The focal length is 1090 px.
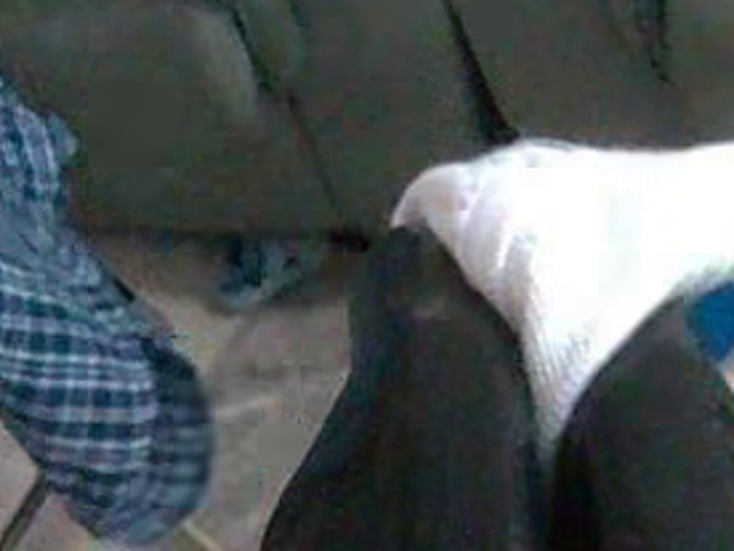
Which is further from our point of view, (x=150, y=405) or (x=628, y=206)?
(x=150, y=405)

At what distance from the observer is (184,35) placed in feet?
2.991

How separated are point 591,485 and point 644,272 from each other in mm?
16

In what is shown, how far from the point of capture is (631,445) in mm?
63

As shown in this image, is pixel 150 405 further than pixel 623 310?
Yes

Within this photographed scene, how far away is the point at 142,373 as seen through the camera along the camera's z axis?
52.7 cm

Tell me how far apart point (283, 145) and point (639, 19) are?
37.8cm

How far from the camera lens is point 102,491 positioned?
0.529 m

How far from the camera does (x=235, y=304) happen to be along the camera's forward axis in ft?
3.754

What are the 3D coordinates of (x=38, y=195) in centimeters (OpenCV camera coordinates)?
(-17.4, -4.3, 58.3)

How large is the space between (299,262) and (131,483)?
2.045 ft

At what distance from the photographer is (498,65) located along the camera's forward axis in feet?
2.848

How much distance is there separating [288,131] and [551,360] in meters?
0.938

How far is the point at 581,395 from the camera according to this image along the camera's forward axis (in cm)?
6.7

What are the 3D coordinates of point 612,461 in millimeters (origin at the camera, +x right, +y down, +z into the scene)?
(14, 11, 63)

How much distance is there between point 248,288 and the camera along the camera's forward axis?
1139mm

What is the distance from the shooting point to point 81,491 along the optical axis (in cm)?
52.9

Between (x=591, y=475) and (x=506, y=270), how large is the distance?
0.051 feet

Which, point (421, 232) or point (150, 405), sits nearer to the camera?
point (421, 232)

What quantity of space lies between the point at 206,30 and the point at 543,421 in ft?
2.869

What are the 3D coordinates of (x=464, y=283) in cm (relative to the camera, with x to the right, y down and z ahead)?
(0.7, 0.0, 7.5)
